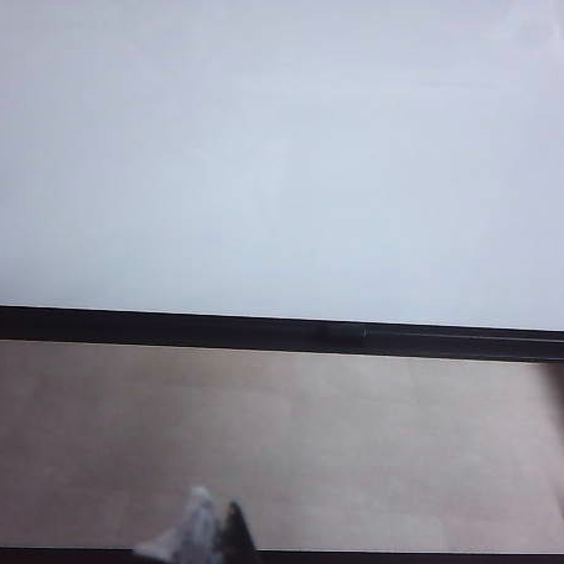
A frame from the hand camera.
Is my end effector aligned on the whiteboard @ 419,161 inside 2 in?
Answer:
no
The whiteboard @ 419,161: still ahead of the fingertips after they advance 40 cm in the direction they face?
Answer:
no
